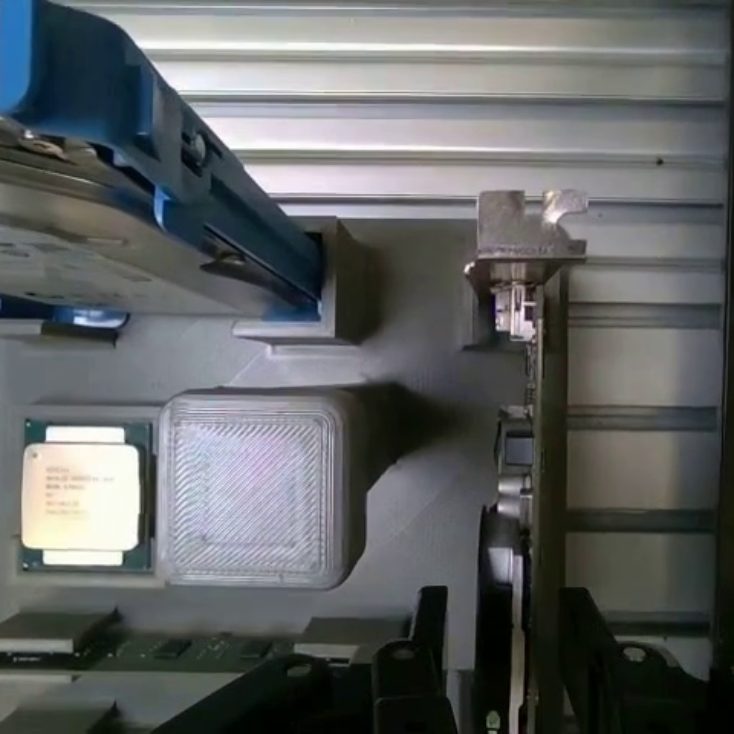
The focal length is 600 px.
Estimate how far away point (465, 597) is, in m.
0.221
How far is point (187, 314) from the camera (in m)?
0.214
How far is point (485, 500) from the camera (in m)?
0.222
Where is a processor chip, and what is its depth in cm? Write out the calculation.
Location: (80, 493)
Opposite edges: (22, 498), (141, 498)
Span in pixels = 141 - 22 = 119 px
Physical span ≈ 4.2 cm
Depth = focal length · physical span / span in pixels = 600 · 4.2 / 119 = 21.2 cm
